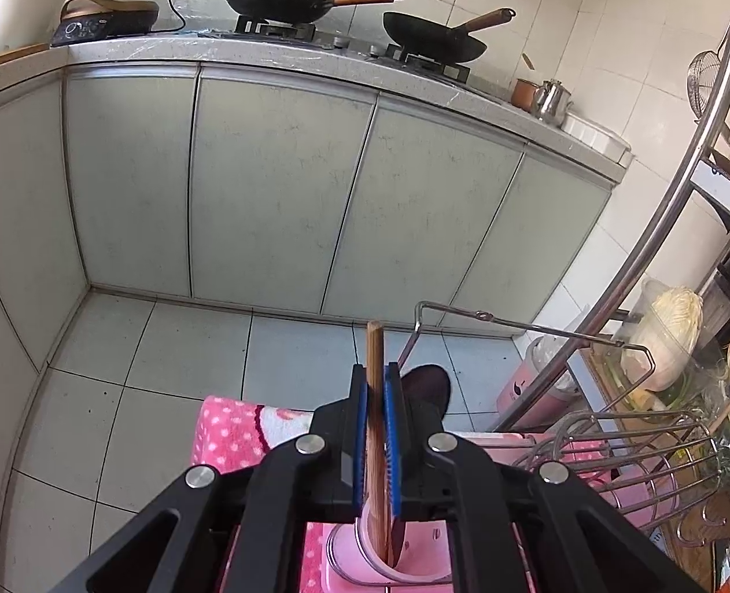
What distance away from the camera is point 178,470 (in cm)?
65.8

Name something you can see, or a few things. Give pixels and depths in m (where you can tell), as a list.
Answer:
- pink cup (420, 551)
- wooden utensil (375, 357): 0.118 m

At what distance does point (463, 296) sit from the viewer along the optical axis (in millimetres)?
1107

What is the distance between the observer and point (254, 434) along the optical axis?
1.033ft

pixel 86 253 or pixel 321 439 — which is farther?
pixel 86 253

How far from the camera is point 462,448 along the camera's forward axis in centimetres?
7.6

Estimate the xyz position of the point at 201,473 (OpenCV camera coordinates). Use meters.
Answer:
(-0.037, 0.040, 0.066)

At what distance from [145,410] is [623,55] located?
1793mm

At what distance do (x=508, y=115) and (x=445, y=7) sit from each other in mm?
654

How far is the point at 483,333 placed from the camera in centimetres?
127.8

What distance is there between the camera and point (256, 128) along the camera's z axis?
0.69 meters

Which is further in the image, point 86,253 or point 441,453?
point 86,253

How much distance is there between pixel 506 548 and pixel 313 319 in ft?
3.56

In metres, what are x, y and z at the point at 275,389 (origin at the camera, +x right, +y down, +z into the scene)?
(-0.243, 0.250, 0.917)

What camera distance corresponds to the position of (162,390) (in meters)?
0.79

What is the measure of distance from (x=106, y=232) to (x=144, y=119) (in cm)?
35.5

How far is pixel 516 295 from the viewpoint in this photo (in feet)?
3.72
